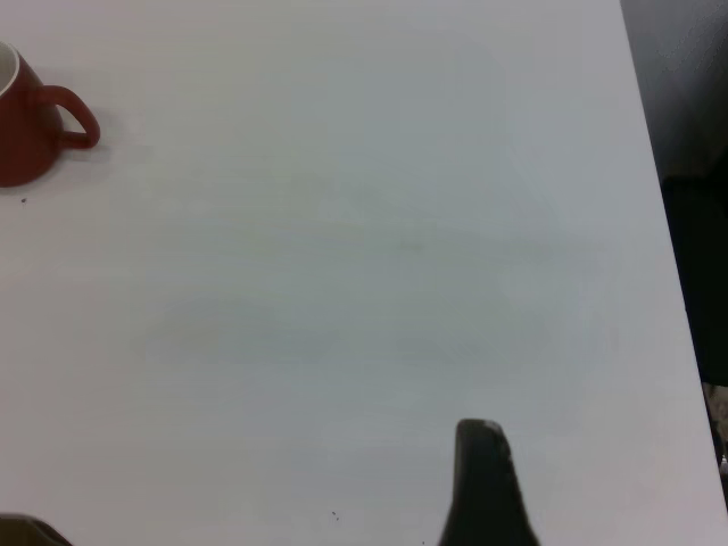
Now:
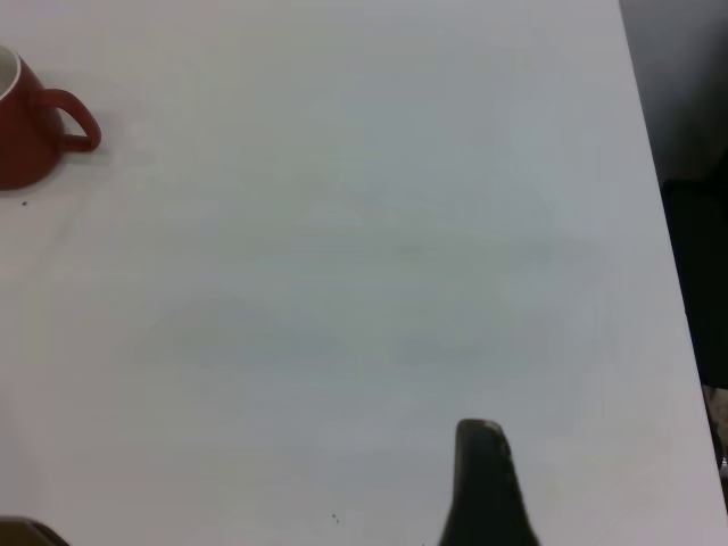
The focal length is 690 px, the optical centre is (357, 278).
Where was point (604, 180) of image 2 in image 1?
[605, 178]
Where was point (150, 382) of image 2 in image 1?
[150, 380]
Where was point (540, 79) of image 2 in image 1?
[541, 76]
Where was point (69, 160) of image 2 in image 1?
[69, 157]
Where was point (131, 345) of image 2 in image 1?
[130, 342]
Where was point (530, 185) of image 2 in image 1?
[530, 183]
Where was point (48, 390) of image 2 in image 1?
[47, 388]
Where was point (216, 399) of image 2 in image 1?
[216, 397]
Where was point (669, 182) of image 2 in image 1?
[670, 179]
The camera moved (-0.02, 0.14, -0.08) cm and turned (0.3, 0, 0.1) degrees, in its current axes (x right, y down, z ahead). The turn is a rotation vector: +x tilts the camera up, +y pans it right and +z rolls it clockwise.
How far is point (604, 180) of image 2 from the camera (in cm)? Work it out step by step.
Match in image 1: (605, 178)
Lens distortion: small
Corrected for the turn = (605, 178) rotated by (-0.3, 0, -0.1) degrees = (605, 181)
Parallax in x = 605 - 604 = 1 px, too small to triangulate
Estimated depth ≈ 58.2 cm
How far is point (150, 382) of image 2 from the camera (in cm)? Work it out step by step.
Match in image 1: (150, 380)
Lens distortion: small
Corrected for the turn = (150, 380) rotated by (-0.3, 0, -0.1) degrees = (150, 384)
Parallax in y = 384 - 382 = 2 px, too small to triangulate
Estimated depth ≈ 49.6 cm
